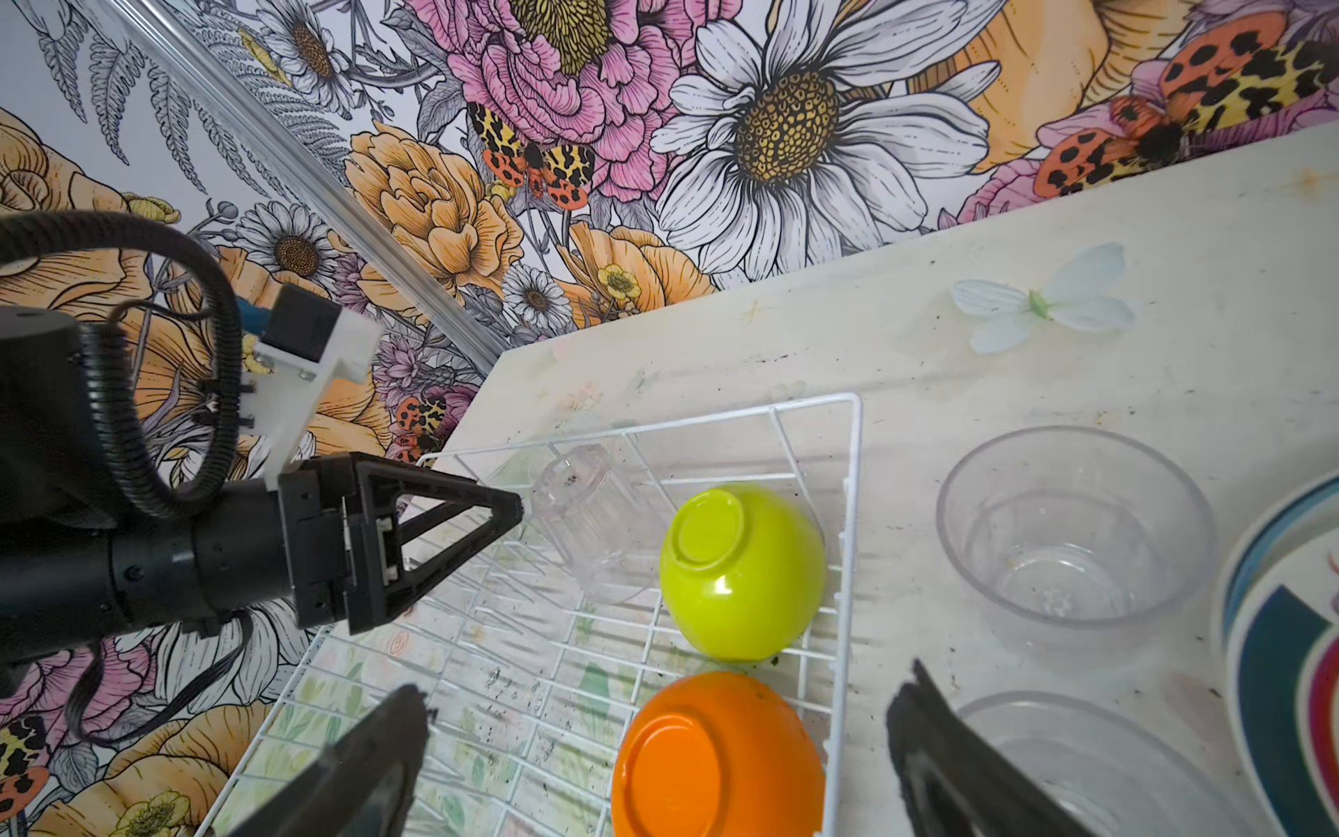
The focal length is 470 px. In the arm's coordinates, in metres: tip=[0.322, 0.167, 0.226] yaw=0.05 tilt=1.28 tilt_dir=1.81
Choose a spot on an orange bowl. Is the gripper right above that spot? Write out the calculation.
Orange bowl: at (718, 771)
Where the gripper would land: (886, 827)
Offset right in the picture ~ -0.050 m
Offset up in the picture ~ 0.016 m
Picture right, in the arm's axes = (cos(yaw), sin(yaw)) = (cos(0.05), sin(0.05)) = (0.999, 0.050)
Picture up, in the arm's axes = (-sin(yaw), cos(yaw)) = (-0.050, 0.999)
Move = offset right * picture right + offset up * picture up = -0.050 * (0.999, 0.050) + 0.016 * (-0.050, 0.999) = (-0.051, 0.013) m
New position = tip + move = (0.322, 0.167) + (-0.051, 0.013) = (0.271, 0.180) m
Length of the move = sqrt((-0.051)**2 + 0.013**2) = 0.053 m
Lined up (within 0.02 m)? 0.053 >= 0.02, so no
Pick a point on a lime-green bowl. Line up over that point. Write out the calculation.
Lime-green bowl: at (741, 556)
Where the gripper would land: (886, 827)
Offset right in the picture ~ -0.026 m
Offset up in the picture ~ 0.110 m
Picture right, in the arm's axes = (cos(yaw), sin(yaw)) = (cos(0.05), sin(0.05)) = (0.999, 0.050)
Picture up, in the arm's axes = (-sin(yaw), cos(yaw)) = (-0.050, 0.999)
Move = offset right * picture right + offset up * picture up = -0.026 * (0.999, 0.050) + 0.110 * (-0.050, 0.999) = (-0.031, 0.109) m
New position = tip + move = (0.322, 0.167) + (-0.031, 0.109) = (0.291, 0.276) m
Length of the move = sqrt((-0.031)**2 + 0.109**2) = 0.113 m
Already lined up (within 0.02 m)? 0.113 >= 0.02, so no
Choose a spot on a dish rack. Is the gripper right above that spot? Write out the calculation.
Dish rack: at (537, 667)
Where the gripper would land: (886, 827)
Offset right in the picture ~ -0.253 m
Offset up in the picture ~ 0.120 m
Picture right, in the arm's axes = (cos(yaw), sin(yaw)) = (cos(0.05), sin(0.05)) = (0.999, 0.050)
Picture up, in the arm's axes = (-sin(yaw), cos(yaw)) = (-0.050, 0.999)
Move = offset right * picture right + offset up * picture up = -0.253 * (0.999, 0.050) + 0.120 * (-0.050, 0.999) = (-0.259, 0.107) m
New position = tip + move = (0.322, 0.167) + (-0.259, 0.107) = (0.063, 0.274) m
Length of the move = sqrt((-0.259)**2 + 0.107**2) = 0.280 m
Lined up (within 0.02 m)? 0.280 >= 0.02, so no
